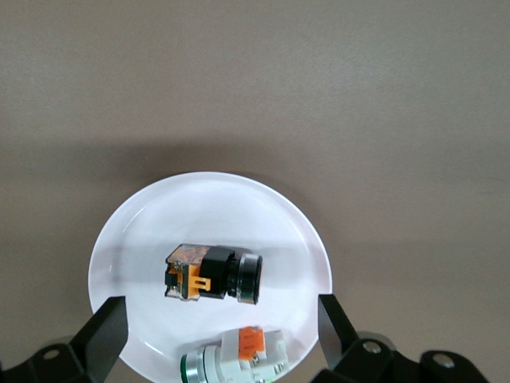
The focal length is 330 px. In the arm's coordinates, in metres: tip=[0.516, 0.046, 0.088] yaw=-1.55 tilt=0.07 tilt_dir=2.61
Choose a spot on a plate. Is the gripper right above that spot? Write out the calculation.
Plate: pixel (210, 208)
Going straight down, the gripper lands at: (232, 239)
Gap right in the image ≈ -0.015 m
Gap up in the image ≈ 0.025 m
Image right, in the arm's axes = (cos(yaw), sin(yaw)) = (cos(-1.55), sin(-1.55)) = (0.021, -1.000)
Image up, in the arm's axes = (-sin(yaw), cos(yaw)) = (1.000, 0.021)
Move = gap right × image right + gap up × image up = -0.015 × (0.021, -1.000) + 0.025 × (1.000, 0.021) = (0.025, 0.016) m
Target = tip + move = (0.516, 0.046) + (0.025, 0.016) = (0.541, 0.062) m
Length of the move = √(0.025² + 0.016²) = 0.030 m
Lined up (within 0.02 m)? 0.030 ≥ 0.02, so no
